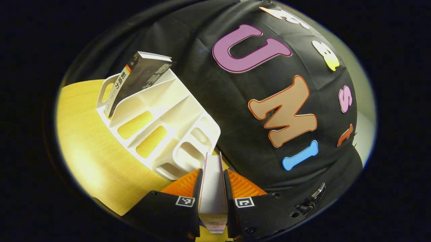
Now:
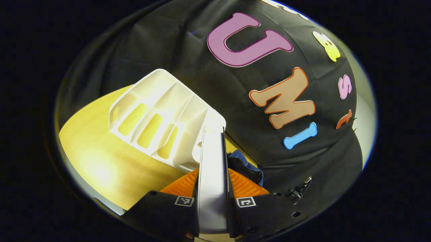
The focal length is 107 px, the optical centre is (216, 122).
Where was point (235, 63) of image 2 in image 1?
[236, 68]
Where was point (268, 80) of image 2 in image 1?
[268, 88]
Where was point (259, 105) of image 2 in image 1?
[258, 117]
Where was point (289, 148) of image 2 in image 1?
[288, 169]
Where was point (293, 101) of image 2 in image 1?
[294, 114]
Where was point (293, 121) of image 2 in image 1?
[293, 139]
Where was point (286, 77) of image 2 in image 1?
[286, 86]
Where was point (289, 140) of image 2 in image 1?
[288, 161]
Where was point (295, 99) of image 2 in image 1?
[296, 112]
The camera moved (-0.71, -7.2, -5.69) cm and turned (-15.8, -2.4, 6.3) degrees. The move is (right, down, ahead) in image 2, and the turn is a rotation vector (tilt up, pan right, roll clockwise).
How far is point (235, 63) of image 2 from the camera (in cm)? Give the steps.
Same point in image 1: (236, 68)
Lens distortion: too large to triangulate
Depth by eye ≈ 35.4 cm
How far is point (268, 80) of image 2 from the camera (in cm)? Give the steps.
Same point in image 1: (268, 88)
Lens distortion: too large to triangulate
Depth by eye ≈ 37.0 cm
